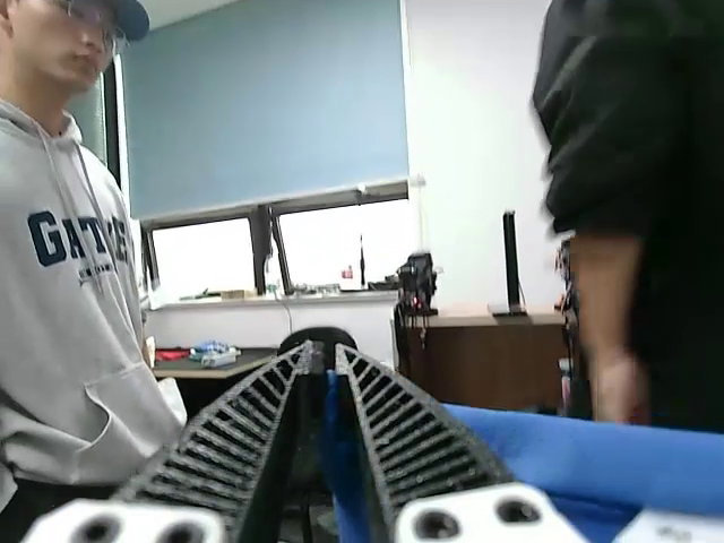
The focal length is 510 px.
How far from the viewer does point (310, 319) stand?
2631 millimetres

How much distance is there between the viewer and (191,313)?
9.677 feet

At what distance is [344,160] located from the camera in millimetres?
2559

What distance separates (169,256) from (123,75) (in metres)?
1.13

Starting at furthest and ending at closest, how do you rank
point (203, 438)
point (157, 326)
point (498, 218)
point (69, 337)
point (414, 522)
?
1. point (157, 326)
2. point (498, 218)
3. point (69, 337)
4. point (203, 438)
5. point (414, 522)

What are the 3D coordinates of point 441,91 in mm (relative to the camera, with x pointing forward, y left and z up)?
(2362, -424, 795)

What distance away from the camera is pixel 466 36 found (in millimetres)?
2314

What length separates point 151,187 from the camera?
3.06m

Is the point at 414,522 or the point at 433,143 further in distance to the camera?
the point at 433,143

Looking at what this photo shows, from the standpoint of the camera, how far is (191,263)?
3044mm

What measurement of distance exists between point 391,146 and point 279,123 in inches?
25.05

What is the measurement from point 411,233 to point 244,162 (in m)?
1.00

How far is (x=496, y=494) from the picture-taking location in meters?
0.07

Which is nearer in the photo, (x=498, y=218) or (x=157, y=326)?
(x=498, y=218)

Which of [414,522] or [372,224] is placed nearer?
[414,522]

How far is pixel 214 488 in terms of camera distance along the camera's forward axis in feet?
0.27

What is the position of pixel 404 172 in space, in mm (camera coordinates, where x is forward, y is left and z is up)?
(2443, -263, 438)

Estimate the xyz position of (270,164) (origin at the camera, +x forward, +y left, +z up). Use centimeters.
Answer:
(272.4, 41.3, 53.0)

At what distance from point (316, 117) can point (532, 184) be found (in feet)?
3.64

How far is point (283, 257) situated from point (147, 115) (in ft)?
3.99

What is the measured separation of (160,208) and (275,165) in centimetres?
81.8

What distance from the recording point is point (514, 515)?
75 mm

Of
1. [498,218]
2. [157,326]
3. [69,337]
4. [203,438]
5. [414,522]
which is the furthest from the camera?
[157,326]
